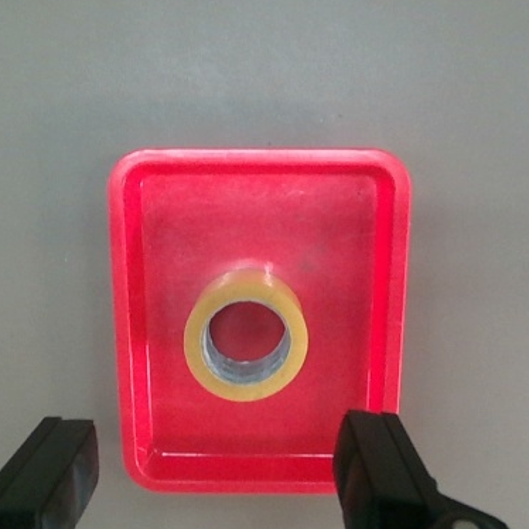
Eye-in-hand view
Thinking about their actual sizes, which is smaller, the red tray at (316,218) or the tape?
the tape
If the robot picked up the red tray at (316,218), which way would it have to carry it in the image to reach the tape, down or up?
down
